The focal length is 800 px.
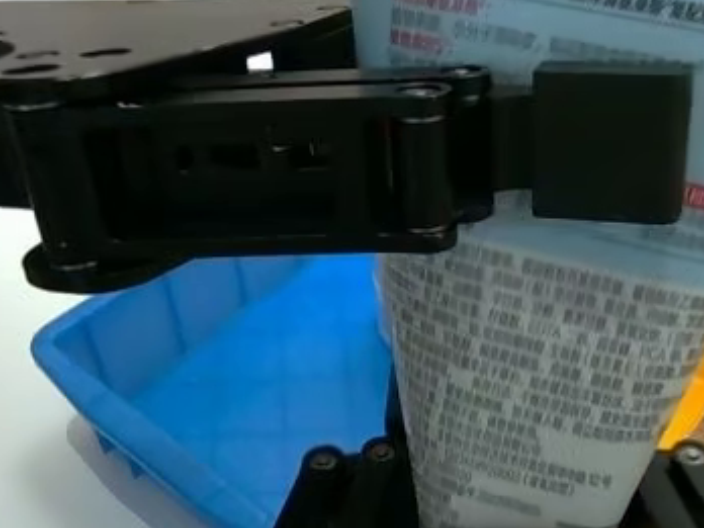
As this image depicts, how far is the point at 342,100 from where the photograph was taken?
0.09 m

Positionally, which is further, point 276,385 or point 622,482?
point 276,385

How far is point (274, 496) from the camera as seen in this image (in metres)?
0.40

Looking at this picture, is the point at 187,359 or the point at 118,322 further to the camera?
the point at 187,359

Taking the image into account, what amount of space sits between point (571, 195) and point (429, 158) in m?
0.02

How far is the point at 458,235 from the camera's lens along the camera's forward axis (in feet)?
0.32

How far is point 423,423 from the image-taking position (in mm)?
123

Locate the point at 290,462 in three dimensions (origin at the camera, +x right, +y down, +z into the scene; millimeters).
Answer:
(-31, 103, 416)

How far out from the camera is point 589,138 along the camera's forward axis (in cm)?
8.3

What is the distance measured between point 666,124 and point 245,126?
0.140ft

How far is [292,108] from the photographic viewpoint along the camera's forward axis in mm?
90

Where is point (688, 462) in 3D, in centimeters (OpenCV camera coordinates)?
(6.4, 3.8, 14.2)

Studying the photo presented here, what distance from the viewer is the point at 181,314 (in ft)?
1.48

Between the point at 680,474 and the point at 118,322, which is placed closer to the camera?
the point at 680,474

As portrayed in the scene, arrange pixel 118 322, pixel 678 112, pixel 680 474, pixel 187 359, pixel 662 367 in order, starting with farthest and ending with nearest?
pixel 187 359 > pixel 118 322 > pixel 680 474 > pixel 662 367 > pixel 678 112

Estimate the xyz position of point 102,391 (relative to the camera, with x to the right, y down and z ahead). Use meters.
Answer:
(-0.109, 0.057, 0.367)

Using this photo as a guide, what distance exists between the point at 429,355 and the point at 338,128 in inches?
1.54

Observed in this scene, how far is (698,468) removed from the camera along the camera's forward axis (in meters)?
0.14

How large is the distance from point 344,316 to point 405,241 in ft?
1.29

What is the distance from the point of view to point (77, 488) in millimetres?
411

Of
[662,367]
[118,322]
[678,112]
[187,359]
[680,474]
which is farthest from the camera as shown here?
[187,359]
